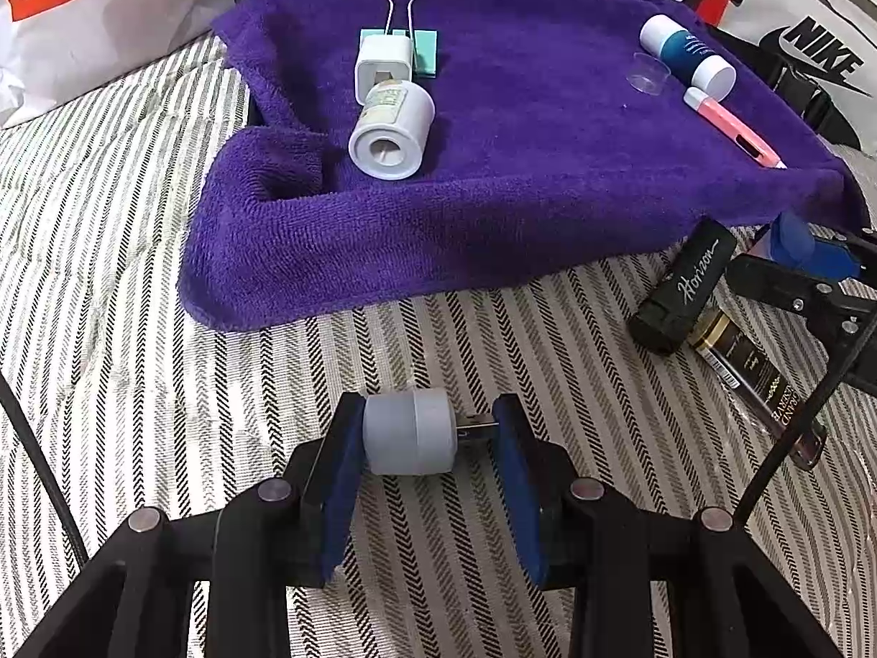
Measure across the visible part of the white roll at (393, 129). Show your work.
Physical span ≈ 2.6 cm
Edges: (359, 116), (426, 142)
Apparent span = √((426 − 359)² + (142 − 116)²) = 72 px
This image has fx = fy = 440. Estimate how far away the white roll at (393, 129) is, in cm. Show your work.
Depth = focal length × physical span / apparent span = 440 × 2.6 / 72 = 15.9 cm
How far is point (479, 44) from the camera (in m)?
0.243
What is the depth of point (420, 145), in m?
0.155
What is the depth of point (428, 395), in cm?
11.0
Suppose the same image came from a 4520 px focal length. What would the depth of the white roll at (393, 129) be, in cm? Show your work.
Depth = focal length × physical span / apparent span = 4520 × 2.6 / 72 = 163.2 cm
